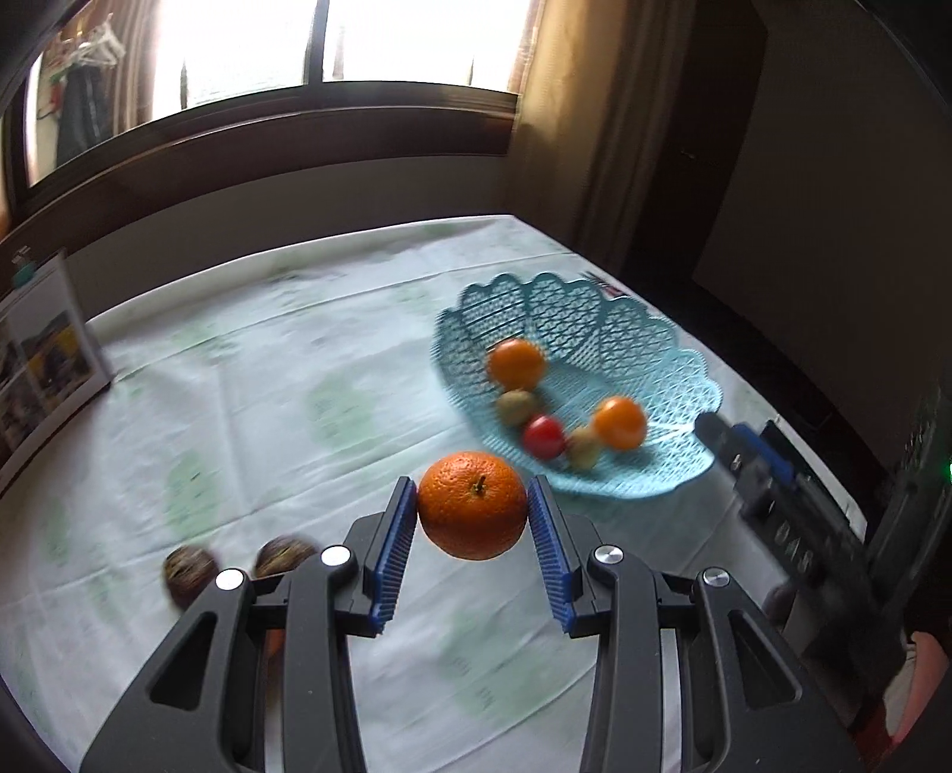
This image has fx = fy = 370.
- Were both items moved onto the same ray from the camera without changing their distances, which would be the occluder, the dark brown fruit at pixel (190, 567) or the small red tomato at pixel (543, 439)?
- the dark brown fruit
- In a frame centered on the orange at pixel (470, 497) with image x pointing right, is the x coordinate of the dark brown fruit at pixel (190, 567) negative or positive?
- negative
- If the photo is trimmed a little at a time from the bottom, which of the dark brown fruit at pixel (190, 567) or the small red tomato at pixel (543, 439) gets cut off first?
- the dark brown fruit
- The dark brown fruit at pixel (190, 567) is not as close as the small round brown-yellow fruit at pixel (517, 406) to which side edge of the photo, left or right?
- right
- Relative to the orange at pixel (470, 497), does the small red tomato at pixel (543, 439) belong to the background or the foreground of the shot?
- the background
